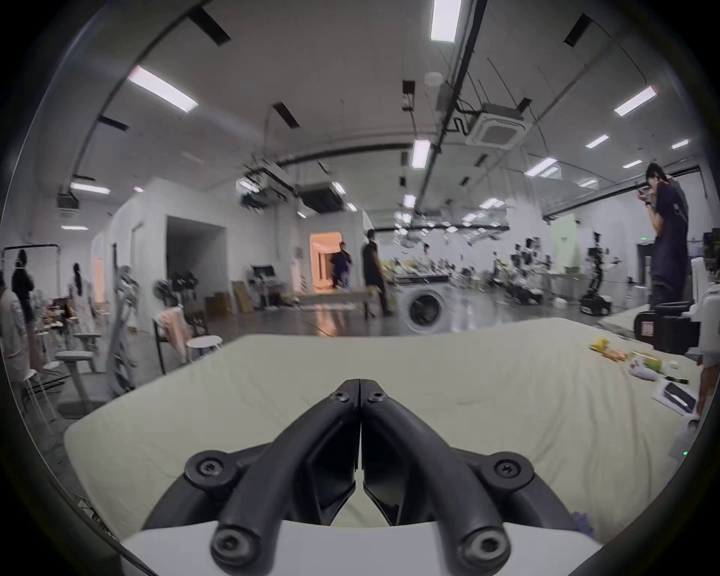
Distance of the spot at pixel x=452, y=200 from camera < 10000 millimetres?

yes

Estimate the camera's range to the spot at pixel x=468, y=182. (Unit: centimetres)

786.6 centimetres or so.

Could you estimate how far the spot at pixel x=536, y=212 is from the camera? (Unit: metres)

Roughly 5.239 metres.

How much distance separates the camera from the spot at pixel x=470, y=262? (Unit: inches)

290.1 inches.

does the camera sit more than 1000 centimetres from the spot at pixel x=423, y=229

no

